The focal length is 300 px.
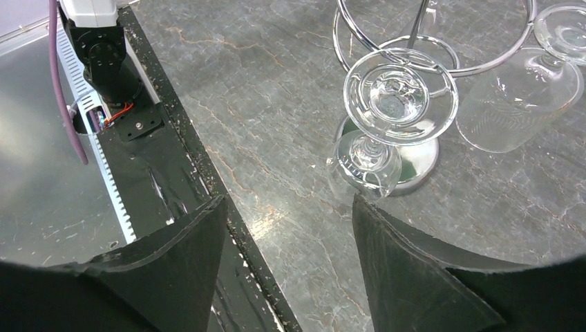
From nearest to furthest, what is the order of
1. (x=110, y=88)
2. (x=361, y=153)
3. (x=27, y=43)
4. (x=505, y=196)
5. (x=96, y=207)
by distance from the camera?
1. (x=361, y=153)
2. (x=505, y=196)
3. (x=96, y=207)
4. (x=110, y=88)
5. (x=27, y=43)

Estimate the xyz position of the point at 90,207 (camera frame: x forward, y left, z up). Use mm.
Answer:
(430, 293, -59)

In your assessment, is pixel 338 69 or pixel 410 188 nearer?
pixel 410 188

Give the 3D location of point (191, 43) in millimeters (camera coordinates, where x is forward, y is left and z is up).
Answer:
(562, 190, 233)

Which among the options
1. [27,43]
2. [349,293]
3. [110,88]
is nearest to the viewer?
[349,293]

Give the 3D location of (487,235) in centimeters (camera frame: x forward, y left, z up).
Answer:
(37.2, -24.7, -8.6)

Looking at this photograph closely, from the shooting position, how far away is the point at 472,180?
0.404m

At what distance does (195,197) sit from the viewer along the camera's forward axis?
1.397ft

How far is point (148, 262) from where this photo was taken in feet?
0.231

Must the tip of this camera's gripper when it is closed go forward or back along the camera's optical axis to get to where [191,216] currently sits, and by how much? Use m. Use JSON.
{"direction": "back", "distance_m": 0.038}

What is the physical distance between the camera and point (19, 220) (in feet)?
1.414

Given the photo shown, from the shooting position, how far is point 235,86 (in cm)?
50.8

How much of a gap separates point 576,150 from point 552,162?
0.041m

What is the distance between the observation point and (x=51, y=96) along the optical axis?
0.532 m

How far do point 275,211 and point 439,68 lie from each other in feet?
0.906

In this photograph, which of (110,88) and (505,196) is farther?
(110,88)

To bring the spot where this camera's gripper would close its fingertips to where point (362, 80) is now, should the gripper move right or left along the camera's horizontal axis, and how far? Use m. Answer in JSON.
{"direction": "right", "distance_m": 0.047}

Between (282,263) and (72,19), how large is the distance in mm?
401

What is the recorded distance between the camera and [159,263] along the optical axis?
7.4 centimetres

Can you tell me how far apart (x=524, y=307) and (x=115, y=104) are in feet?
1.850

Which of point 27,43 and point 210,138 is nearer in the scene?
point 210,138

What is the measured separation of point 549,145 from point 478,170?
0.111 m

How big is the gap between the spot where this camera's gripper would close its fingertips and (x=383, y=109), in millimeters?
89

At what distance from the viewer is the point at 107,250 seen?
0.401 meters

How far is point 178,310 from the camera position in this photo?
8.6 centimetres

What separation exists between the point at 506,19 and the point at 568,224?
0.369 meters

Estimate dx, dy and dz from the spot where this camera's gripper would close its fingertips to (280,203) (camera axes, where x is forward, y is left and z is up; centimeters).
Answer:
(26.3, 1.4, -3.3)
